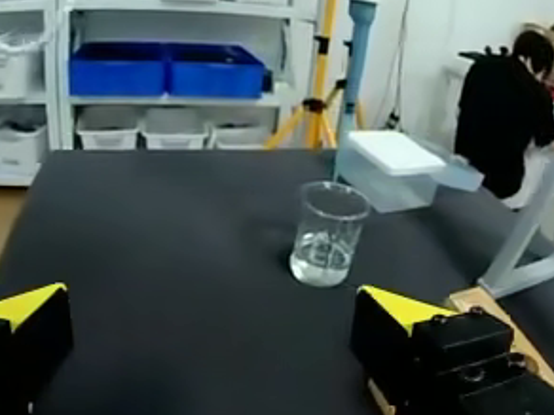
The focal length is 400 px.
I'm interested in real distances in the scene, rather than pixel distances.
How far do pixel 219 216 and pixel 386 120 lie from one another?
2405 millimetres

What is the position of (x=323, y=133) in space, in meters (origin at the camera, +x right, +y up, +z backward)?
(0.217, 0.335, -1.813)

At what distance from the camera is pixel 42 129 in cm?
160.0

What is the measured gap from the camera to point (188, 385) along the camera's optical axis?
0.258 meters

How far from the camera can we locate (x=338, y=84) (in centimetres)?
199.6

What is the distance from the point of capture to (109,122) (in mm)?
1865

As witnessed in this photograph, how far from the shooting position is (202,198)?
487 millimetres

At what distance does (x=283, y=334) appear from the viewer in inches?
12.47

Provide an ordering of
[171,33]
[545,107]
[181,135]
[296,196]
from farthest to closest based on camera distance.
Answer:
[171,33]
[181,135]
[545,107]
[296,196]

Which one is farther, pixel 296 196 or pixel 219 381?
pixel 296 196

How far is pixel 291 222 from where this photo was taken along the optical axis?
0.468 m

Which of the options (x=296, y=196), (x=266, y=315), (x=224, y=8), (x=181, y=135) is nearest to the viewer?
(x=266, y=315)

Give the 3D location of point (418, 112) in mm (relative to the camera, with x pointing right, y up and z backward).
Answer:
(1034, 646, -2708)

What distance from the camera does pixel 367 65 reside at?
2404 millimetres

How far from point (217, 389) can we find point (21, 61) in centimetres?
159.3

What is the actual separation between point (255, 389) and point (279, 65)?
2220 millimetres

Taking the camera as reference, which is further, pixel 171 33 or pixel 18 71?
pixel 171 33

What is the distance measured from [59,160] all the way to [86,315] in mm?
315

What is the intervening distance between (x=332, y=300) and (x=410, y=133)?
2655 mm

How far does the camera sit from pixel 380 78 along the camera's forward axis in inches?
97.47

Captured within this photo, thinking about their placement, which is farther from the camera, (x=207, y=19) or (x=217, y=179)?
(x=207, y=19)

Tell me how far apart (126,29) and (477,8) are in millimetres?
2450

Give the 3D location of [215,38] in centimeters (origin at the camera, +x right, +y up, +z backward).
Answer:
(-33.2, 94.5, -208.8)
